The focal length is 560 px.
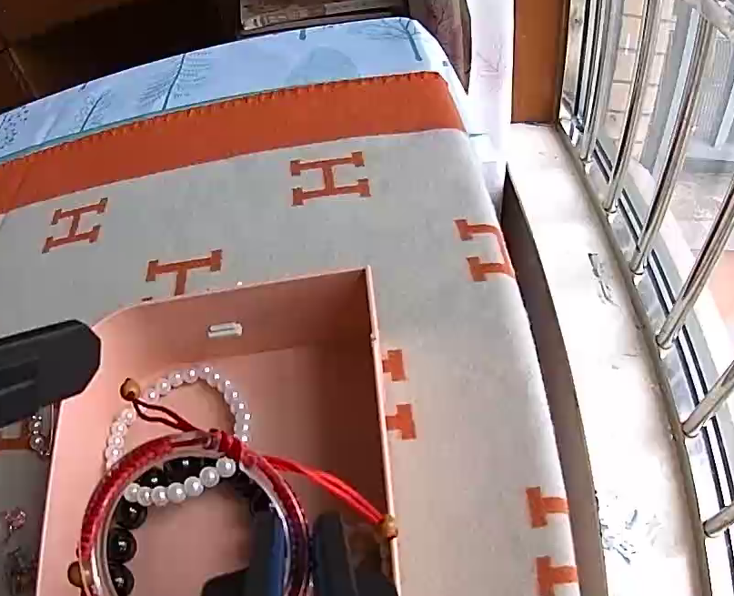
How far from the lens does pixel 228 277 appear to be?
29.3cm

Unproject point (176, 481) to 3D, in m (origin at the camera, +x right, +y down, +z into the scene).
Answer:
(-0.078, 0.075, 0.210)

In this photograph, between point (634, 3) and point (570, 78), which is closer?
point (634, 3)

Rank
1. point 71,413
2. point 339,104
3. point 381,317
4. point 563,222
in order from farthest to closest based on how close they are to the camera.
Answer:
point 563,222 > point 339,104 > point 381,317 > point 71,413

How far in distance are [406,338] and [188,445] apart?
0.146m

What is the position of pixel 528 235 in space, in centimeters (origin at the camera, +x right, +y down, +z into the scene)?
(24.0, -9.7, 80.0)

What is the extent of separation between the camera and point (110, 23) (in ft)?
3.738

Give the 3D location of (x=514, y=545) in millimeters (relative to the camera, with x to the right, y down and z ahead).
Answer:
(59, 93, 194)

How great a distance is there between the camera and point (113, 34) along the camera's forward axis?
1.160 meters

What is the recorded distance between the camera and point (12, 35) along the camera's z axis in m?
0.962

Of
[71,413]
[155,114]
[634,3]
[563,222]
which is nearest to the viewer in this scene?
[71,413]

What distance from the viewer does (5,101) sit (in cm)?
108.7

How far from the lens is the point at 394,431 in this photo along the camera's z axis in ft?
0.752

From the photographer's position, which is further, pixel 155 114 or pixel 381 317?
pixel 155 114

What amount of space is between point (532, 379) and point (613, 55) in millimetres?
662

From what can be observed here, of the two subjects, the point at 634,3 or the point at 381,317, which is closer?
the point at 381,317

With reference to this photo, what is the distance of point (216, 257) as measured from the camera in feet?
0.997

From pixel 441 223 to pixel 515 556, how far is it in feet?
0.580

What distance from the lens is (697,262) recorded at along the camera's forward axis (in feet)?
1.696

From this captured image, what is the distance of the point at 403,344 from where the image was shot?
0.256m

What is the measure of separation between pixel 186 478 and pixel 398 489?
87mm

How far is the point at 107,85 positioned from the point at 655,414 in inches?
27.38

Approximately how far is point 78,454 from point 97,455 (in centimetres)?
1.5
